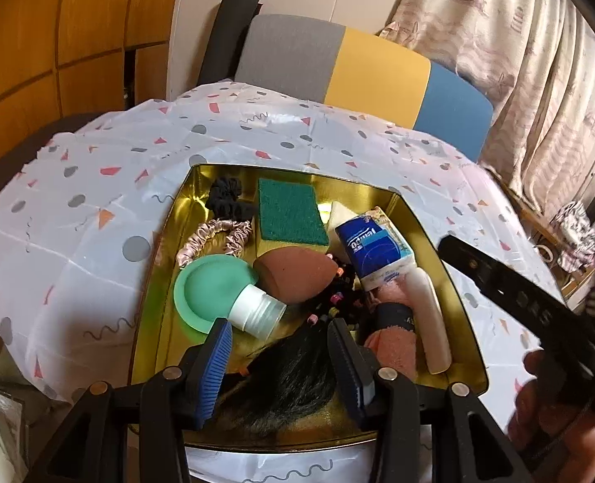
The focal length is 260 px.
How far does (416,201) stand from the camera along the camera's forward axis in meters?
0.461

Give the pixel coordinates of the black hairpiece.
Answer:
(285, 381)

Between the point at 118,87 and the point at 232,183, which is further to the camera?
the point at 118,87

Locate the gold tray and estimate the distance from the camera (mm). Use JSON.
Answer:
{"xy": [468, 331], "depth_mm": 192}

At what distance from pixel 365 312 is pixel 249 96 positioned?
700 millimetres

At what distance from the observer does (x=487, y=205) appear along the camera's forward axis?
560 mm

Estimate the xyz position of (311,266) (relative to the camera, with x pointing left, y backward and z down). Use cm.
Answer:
(-1.1, -20.1, 2.0)

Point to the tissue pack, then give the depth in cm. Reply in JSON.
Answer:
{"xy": [377, 246], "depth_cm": 21.8}

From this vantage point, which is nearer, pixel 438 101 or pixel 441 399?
pixel 441 399

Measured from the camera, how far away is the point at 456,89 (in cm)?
79.6

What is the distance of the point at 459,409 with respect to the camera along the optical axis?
0.053 metres

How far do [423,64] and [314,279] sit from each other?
3.556ft

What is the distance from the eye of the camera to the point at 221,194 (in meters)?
0.256

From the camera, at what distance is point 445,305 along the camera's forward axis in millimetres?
230

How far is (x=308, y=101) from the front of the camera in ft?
2.790

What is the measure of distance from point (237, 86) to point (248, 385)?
2.842 ft

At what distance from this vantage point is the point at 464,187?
23.90 inches

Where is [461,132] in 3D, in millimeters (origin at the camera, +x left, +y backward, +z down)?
(-723, -881, -484)

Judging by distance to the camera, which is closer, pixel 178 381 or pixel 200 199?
pixel 178 381

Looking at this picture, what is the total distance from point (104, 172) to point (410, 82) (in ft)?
3.458
